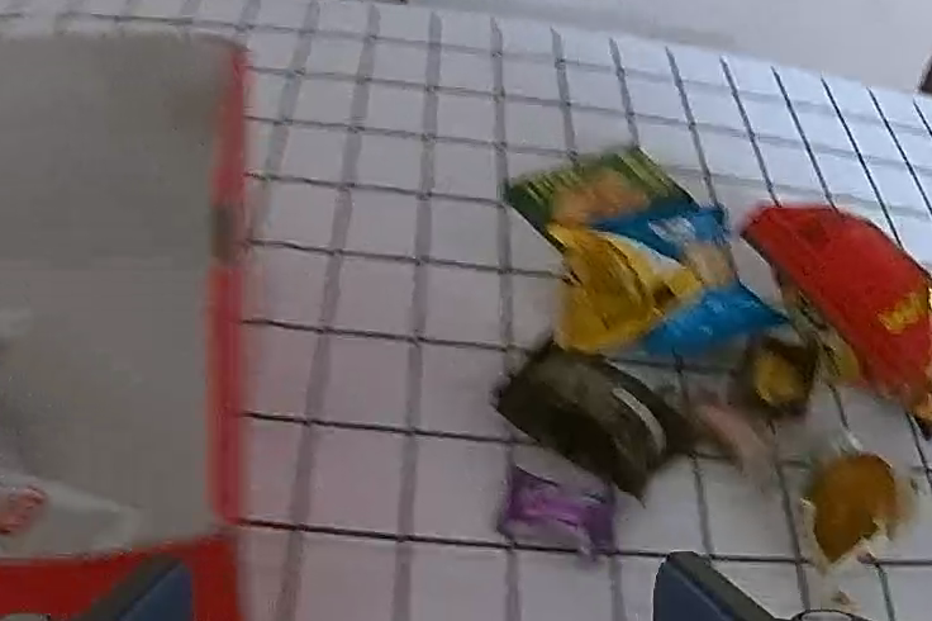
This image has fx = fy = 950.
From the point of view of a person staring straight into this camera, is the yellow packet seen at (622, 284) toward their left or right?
left
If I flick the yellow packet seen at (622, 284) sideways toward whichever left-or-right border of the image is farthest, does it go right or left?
left
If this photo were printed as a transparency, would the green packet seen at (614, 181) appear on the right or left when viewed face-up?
right
